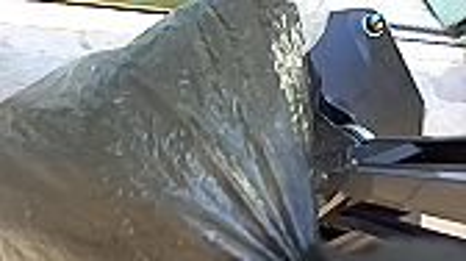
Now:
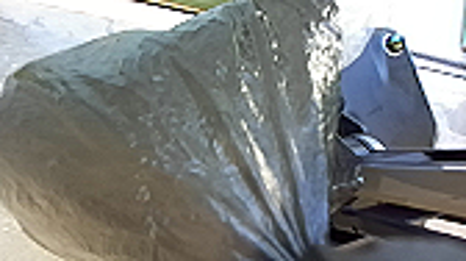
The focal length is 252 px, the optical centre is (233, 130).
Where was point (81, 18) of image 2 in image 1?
[51, 33]
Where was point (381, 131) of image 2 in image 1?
[369, 117]
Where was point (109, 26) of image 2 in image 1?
[81, 37]
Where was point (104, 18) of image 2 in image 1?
[73, 31]
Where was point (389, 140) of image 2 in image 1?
[378, 125]
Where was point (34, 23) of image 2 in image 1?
[3, 45]
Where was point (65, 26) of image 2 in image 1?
[35, 44]
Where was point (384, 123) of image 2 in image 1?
[371, 106]
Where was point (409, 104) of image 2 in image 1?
[394, 83]
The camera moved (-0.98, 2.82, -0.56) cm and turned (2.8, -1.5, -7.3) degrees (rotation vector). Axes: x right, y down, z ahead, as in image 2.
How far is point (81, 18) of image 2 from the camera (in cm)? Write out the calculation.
Match in image 1: (51, 33)
Lens distortion: small
With the camera's turn undone = (51, 33) rotated by (-2.8, 1.5, 7.3) degrees = (77, 27)
Shift in y = 27 − 18 = 9 px, too small to triangulate
Depth by eye ≈ 67.6 cm
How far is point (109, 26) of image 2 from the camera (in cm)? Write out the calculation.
Match in image 1: (81, 37)
Lens distortion: small
With the camera's turn undone = (81, 37) rotated by (-2.8, 1.5, 7.3) degrees = (104, 35)
Shift in y = 35 − 26 = 9 px, too small to triangulate
Depth by eye ≈ 69.0 cm
